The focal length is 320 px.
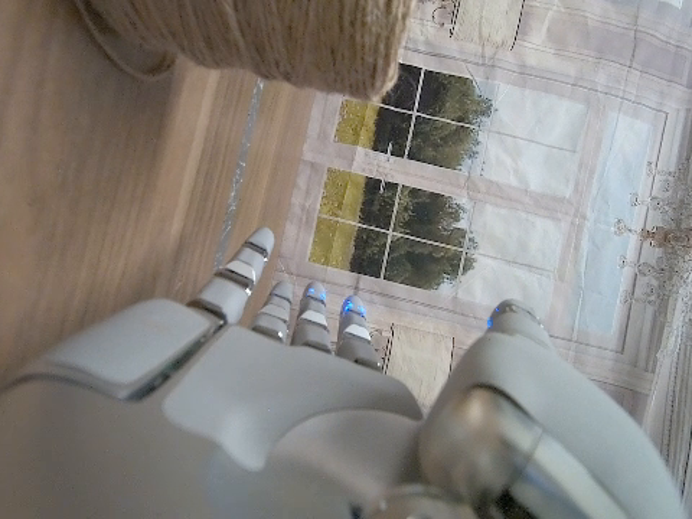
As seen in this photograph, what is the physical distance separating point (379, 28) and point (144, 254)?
150 mm

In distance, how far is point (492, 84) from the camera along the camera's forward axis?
552mm

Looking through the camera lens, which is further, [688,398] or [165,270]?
[688,398]

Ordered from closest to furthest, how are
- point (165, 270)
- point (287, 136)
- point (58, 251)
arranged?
point (58, 251), point (165, 270), point (287, 136)

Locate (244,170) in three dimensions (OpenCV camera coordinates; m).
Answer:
(-0.092, -0.074, 0.292)

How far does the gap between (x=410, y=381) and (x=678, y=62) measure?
2.252ft

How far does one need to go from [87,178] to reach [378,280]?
444 millimetres

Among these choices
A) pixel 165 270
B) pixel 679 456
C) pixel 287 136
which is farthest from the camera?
pixel 679 456

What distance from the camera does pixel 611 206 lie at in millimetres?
551

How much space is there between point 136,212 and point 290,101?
28.7cm

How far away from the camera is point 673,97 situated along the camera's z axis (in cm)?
56.2

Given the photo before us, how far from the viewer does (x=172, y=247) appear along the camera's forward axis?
196 millimetres

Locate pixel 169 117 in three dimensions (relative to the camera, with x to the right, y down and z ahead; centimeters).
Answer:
(-9.1, -6.7, 16.7)

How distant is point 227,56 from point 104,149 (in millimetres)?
61

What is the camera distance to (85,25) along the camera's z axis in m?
0.11

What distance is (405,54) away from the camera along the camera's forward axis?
21.91 inches

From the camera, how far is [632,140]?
1.824 ft

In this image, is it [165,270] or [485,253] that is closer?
[165,270]

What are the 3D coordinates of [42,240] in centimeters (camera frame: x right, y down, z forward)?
(-10.4, -0.6, 11.0)

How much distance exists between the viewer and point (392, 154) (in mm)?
546

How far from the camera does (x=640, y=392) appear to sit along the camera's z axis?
53.3cm

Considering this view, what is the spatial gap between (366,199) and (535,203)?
28.6 cm
